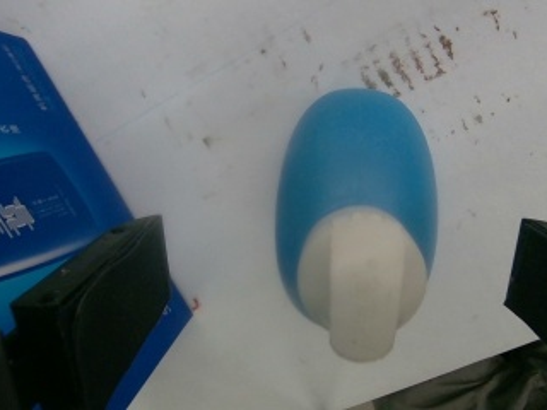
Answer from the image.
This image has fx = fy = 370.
depth reading for pixel (98,369) (centimeters)	7.0
pixel (250,217) z-depth (centimeters)	29.1
pixel (60,125) distance from viewpoint (centimeters)	27.4
